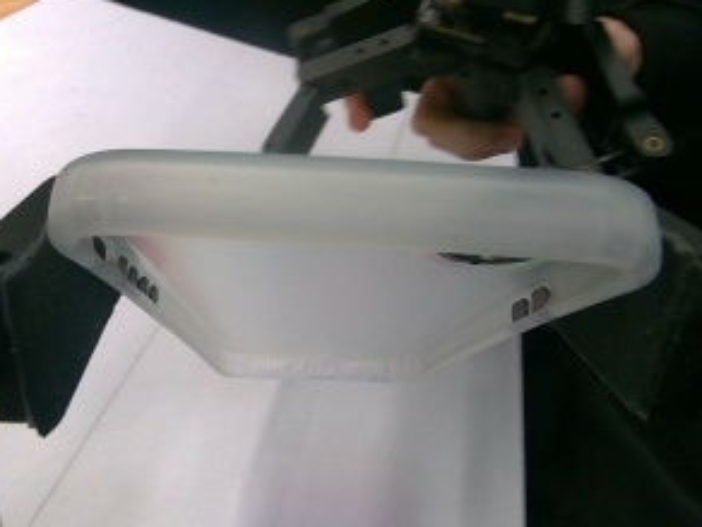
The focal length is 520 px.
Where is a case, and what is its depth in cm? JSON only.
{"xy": [323, 268], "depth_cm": 9.2}
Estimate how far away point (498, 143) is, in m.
0.21
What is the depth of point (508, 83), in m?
0.19
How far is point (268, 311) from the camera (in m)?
0.11
